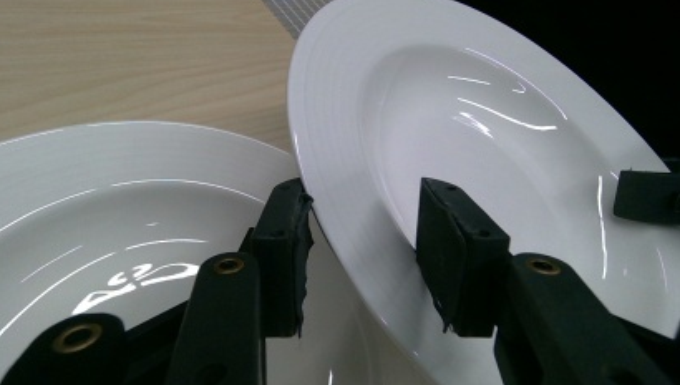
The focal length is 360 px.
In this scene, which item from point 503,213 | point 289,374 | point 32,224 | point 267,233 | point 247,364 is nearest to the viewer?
point 247,364

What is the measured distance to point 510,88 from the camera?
198mm

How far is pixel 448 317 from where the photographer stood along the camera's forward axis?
8.1 cm

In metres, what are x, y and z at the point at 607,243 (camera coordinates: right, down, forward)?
(0.137, 0.026, 0.184)

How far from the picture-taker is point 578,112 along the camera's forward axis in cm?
20.4

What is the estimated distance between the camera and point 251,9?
0.327m

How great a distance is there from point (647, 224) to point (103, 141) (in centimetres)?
25.9

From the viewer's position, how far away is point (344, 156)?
0.110 metres

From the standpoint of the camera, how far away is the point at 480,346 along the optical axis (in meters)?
0.095

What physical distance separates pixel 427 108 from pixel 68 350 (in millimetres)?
167

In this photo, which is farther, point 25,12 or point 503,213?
point 25,12

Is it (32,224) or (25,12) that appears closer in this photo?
(32,224)

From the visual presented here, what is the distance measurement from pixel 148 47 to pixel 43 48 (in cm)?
5.9

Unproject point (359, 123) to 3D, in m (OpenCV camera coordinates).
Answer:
(0.007, -0.024, 0.127)

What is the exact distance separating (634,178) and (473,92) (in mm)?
86

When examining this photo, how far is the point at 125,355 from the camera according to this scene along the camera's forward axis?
59mm

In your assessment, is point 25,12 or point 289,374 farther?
point 25,12

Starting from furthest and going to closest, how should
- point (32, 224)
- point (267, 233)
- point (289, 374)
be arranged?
point (289, 374)
point (32, 224)
point (267, 233)

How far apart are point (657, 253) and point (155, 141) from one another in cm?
24.3

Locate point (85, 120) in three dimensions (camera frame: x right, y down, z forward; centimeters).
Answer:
(-14.3, -4.1, 19.9)

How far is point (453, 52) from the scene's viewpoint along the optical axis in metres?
0.183

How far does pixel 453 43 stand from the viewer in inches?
7.23

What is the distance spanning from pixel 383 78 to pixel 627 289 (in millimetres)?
154
